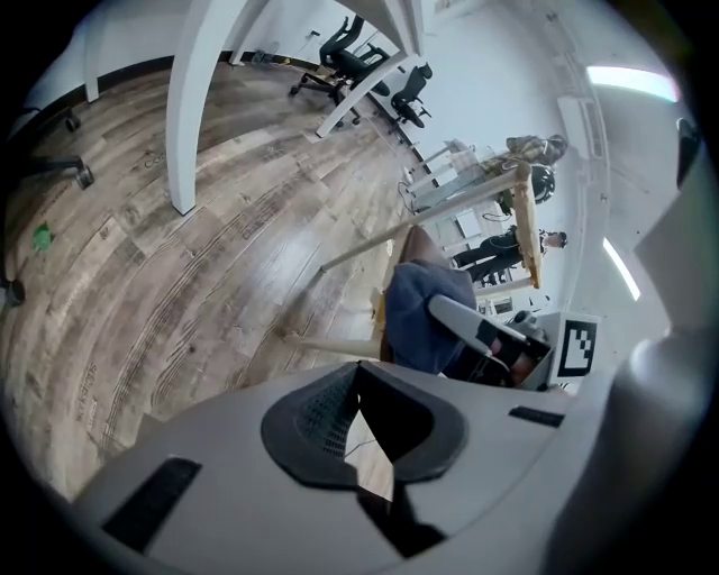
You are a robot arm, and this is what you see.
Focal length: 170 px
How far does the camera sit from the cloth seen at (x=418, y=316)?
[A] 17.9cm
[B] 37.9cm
[A]
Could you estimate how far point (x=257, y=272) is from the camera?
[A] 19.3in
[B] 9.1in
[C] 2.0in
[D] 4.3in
[A]
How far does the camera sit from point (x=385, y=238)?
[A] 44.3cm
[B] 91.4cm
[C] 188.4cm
[A]
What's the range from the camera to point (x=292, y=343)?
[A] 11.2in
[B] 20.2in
[B]
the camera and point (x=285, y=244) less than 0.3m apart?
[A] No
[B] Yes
[A]
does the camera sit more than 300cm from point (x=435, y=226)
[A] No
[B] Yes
[A]
